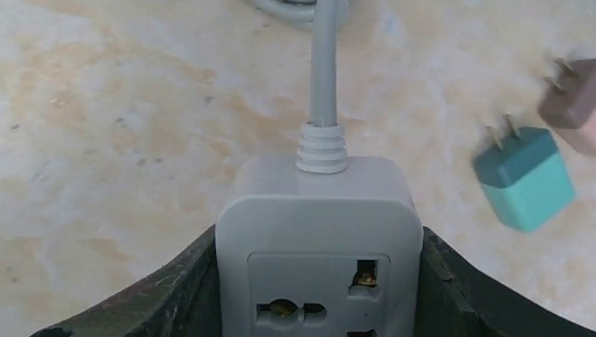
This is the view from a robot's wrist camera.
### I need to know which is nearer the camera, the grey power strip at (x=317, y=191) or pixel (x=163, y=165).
the grey power strip at (x=317, y=191)

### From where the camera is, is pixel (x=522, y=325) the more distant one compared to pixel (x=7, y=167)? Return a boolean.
false

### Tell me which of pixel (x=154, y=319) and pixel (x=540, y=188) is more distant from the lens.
pixel (x=540, y=188)

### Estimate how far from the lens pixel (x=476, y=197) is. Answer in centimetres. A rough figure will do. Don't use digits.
twenty-nine centimetres

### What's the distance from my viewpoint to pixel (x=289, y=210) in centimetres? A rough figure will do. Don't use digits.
twelve centimetres

